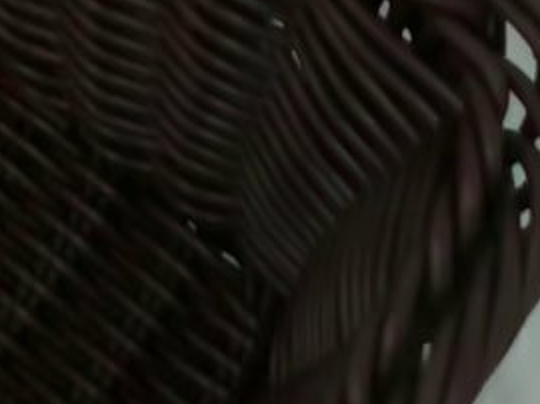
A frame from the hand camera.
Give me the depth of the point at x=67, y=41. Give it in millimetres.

roughly 231mm

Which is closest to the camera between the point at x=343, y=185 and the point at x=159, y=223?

the point at x=343, y=185

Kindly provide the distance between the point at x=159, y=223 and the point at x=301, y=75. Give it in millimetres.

roughly 65mm

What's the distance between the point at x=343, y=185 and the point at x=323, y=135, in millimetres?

roughly 9mm

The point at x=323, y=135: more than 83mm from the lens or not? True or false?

true

